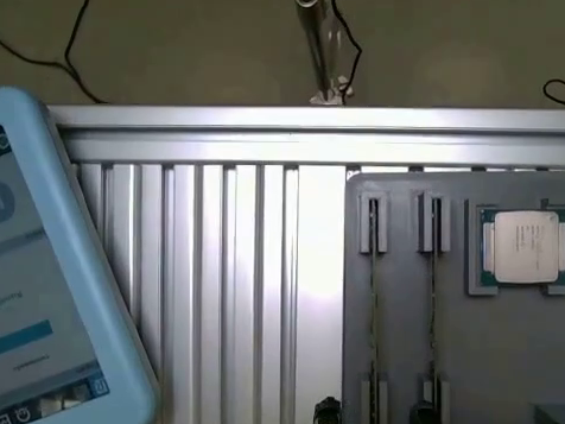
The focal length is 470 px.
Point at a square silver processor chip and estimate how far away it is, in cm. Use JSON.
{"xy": [525, 244], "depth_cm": 27.4}
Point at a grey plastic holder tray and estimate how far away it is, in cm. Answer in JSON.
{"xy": [520, 348], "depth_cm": 28.7}
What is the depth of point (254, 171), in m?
0.300
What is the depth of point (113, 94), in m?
1.110
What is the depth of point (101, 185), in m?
0.302
